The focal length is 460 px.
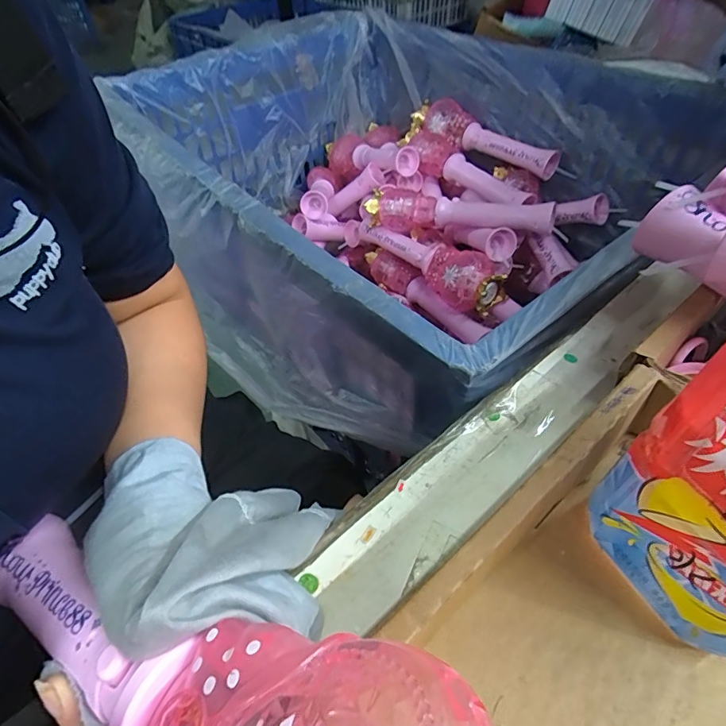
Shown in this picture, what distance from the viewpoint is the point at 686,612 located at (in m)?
0.20

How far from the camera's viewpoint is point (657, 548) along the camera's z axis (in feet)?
0.67

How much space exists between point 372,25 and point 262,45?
0.23 metres

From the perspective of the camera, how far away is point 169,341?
326 mm

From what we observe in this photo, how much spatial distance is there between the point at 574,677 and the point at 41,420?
28.0 centimetres

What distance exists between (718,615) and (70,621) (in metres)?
0.27

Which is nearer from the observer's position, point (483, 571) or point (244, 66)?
point (483, 571)

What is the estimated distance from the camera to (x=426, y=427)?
40.6cm

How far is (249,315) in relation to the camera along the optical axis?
2.123 ft

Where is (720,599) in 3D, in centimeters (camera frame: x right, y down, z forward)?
(14.2, 9.4, 18.2)

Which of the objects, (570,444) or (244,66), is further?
(244,66)

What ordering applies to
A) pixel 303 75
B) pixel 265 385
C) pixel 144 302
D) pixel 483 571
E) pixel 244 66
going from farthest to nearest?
pixel 303 75 → pixel 244 66 → pixel 265 385 → pixel 144 302 → pixel 483 571

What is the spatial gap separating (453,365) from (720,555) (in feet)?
0.58

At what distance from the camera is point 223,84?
32.96 inches

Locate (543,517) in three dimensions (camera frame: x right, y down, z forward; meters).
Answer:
(0.104, 0.089, 0.264)

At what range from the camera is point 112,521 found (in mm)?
207

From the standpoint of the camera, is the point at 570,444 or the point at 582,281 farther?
the point at 582,281

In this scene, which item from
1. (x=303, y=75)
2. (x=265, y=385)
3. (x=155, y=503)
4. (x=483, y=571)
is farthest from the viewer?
(x=303, y=75)

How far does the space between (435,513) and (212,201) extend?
1.334 ft

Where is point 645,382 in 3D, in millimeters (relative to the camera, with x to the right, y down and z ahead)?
(157, 11, 254)

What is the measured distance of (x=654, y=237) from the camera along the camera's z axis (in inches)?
12.33

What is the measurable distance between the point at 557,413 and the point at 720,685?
156 mm

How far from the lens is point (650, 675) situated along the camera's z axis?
0.701 ft
